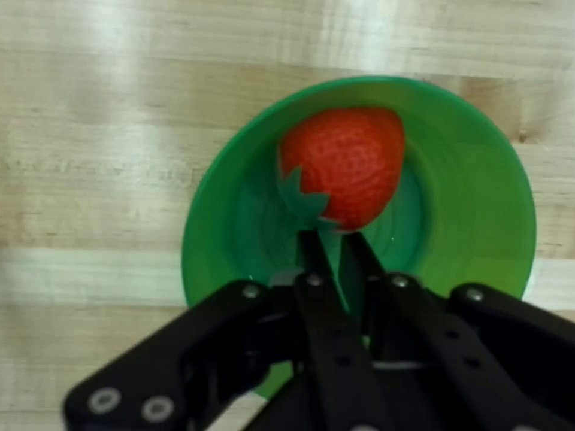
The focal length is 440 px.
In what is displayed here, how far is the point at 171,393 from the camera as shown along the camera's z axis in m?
0.08

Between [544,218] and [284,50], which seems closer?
[284,50]

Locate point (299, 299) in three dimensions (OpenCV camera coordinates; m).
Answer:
(0.003, 0.022, 0.116)

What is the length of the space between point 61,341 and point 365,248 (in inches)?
5.58

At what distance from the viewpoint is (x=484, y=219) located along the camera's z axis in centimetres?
17.6

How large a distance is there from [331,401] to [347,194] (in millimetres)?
86

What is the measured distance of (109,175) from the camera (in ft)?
0.58

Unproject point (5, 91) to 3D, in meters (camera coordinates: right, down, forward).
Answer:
(-0.108, -0.048, 0.161)

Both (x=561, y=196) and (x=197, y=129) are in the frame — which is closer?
(x=197, y=129)

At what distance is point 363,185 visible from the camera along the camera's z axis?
0.15 metres

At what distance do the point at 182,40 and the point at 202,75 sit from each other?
14 millimetres

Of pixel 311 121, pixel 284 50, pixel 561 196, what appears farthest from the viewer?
pixel 561 196

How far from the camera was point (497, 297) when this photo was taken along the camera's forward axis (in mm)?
121

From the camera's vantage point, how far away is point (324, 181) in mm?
149

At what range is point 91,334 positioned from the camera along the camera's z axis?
19.3 centimetres

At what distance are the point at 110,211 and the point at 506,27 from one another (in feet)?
0.58

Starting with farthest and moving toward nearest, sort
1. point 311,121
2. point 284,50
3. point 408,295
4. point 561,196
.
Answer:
point 561,196 > point 284,50 > point 311,121 > point 408,295

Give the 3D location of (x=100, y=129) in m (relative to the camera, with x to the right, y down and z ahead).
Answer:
(-0.074, -0.035, 0.170)

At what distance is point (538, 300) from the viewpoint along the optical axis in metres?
0.22

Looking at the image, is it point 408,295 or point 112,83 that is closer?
point 408,295

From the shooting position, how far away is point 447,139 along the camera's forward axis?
167 millimetres

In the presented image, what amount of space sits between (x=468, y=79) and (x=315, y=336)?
14.1 centimetres

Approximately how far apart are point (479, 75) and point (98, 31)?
6.01 inches
